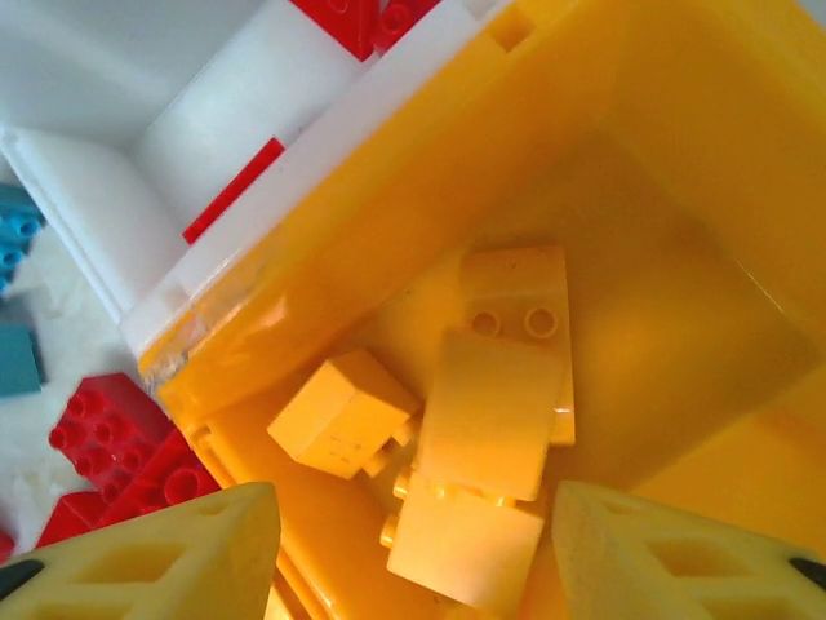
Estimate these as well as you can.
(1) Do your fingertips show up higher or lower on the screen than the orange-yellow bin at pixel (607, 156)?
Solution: Lower.
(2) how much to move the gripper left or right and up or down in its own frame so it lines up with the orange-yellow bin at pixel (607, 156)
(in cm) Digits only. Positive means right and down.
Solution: (6.1, -4.8)
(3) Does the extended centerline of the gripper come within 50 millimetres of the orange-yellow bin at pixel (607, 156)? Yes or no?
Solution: No.
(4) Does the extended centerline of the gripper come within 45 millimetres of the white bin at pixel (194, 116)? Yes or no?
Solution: No.
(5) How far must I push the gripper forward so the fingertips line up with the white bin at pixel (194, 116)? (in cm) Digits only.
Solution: 14.9
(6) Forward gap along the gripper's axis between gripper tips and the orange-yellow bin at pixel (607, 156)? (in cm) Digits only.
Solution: 9.6
